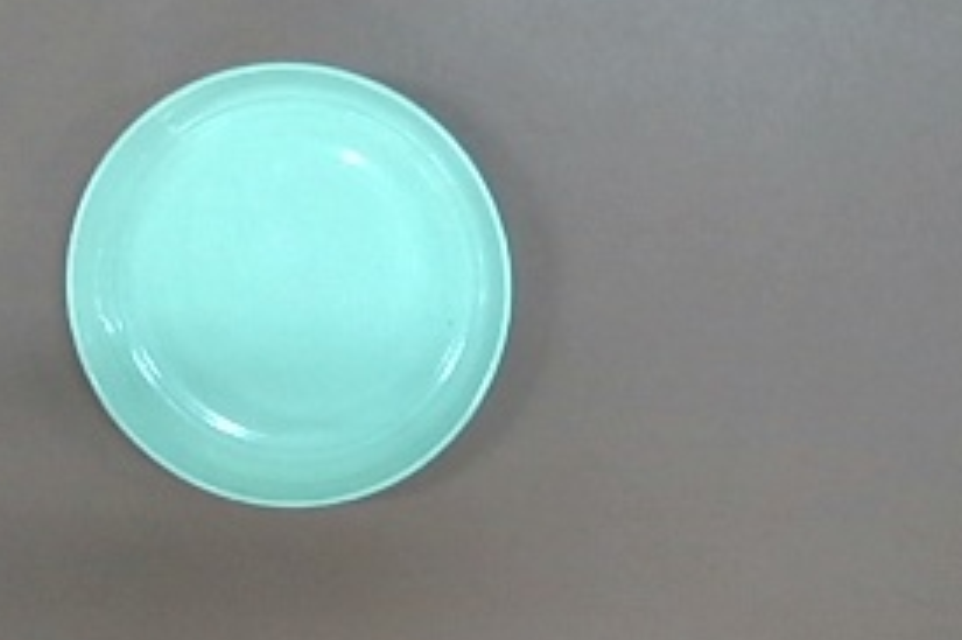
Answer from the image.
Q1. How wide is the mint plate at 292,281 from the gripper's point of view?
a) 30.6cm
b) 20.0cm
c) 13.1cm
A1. b

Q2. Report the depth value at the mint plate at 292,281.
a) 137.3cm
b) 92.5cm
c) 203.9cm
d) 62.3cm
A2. d

